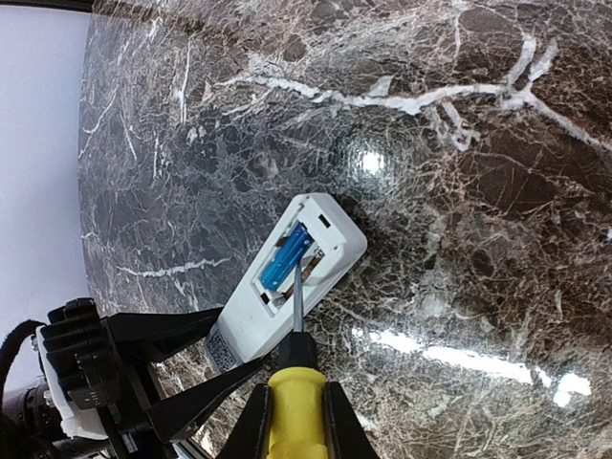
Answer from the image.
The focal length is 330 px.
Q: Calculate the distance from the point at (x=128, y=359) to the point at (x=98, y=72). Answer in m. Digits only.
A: 0.479
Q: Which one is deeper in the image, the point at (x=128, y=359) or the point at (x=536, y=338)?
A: point at (x=128, y=359)
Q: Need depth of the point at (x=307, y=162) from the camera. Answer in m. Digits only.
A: 0.163
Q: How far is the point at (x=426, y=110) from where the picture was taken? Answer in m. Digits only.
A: 0.119
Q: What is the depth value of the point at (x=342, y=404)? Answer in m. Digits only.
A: 0.077
